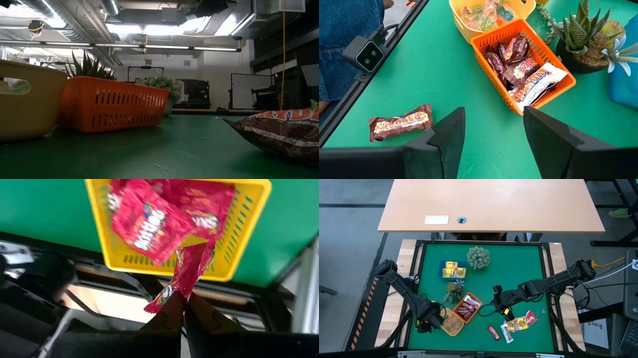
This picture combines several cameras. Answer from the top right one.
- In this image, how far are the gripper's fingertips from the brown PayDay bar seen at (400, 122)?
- 18.5 cm.
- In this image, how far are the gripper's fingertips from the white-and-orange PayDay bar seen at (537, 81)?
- 17.2 cm.
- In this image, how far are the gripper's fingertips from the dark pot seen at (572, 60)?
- 24.4 cm.
